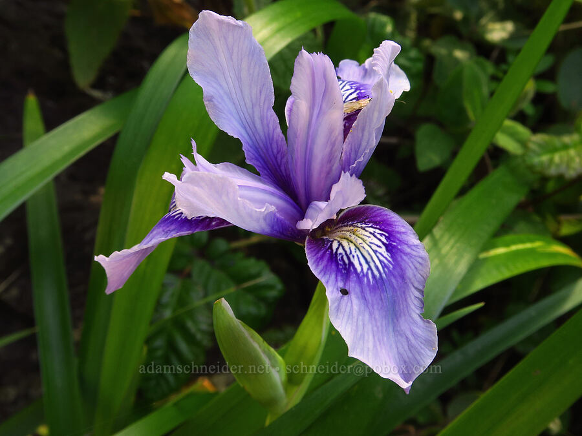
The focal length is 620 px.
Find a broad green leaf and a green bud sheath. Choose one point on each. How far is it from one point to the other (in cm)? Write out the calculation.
Broad green leaf: at (121, 200), depth ≈ 23.3 cm
Green bud sheath: at (250, 359), depth ≈ 16.7 cm
Offset in the image plane ≈ 7.0 cm
Depth offset = 23.3 − 16.7 = 6.6 cm
Straight-line distance = √(offset in the image plane² + depth offset²) = √(7.0² + 6.6²) = 9.6 cm
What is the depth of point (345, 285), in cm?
14.5
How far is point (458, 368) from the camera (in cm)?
21.4
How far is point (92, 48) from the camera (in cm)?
31.2
